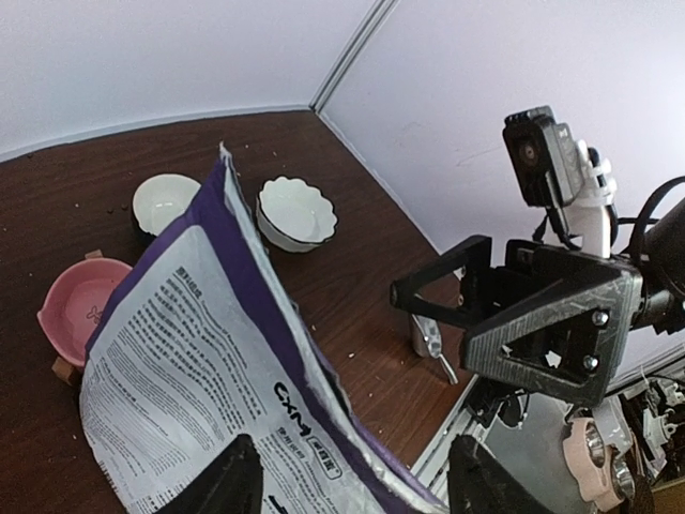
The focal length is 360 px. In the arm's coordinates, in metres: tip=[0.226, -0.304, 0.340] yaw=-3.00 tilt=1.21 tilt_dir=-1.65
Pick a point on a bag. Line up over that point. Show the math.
Bag: pixel (194, 354)
Going straight down, the gripper lands at: (198, 493)
Offset right in the image ≈ -0.045 m
Offset up in the image ≈ 0.062 m
Image right, in the arm's axes = (cos(yaw), sin(yaw)) = (cos(-3.00), sin(-3.00)) = (-0.990, -0.141)
Image up, in the arm's axes = (-sin(yaw), cos(yaw)) = (0.141, -0.990)
Move = offset right * image right + offset up * image up = -0.045 * (-0.990, -0.141) + 0.062 * (0.141, -0.990) = (0.053, -0.055) m
New position = tip + move = (0.226, -0.304) + (0.053, -0.055) = (0.279, -0.359) m
Length of the move = sqrt(0.053^2 + (-0.055)^2) = 0.076 m
Lined up before the move (within 0.02 m)? 0.076 >= 0.02, so no
